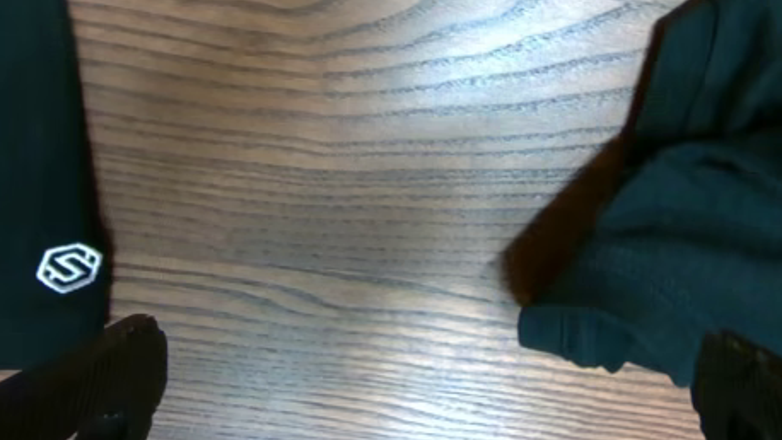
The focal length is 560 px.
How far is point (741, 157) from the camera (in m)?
0.20
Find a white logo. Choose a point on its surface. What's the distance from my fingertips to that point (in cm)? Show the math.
Where the fingertips would meet: at (430, 348), depth ≈ 9.5 cm
White logo: at (69, 268), depth ≈ 19.3 cm
Ahead = object depth − fingertip depth = 19.3 − 9.5 = 9.8 cm
Right of the fingertips ≈ -12.8 cm
Down from the fingertips ≈ 0.7 cm
Total distance = √(ahead² + right² + down²) = √(9.8² + (-12.8)² + 0.7²) = 16.1 cm
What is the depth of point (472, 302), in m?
0.23
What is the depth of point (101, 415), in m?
0.08
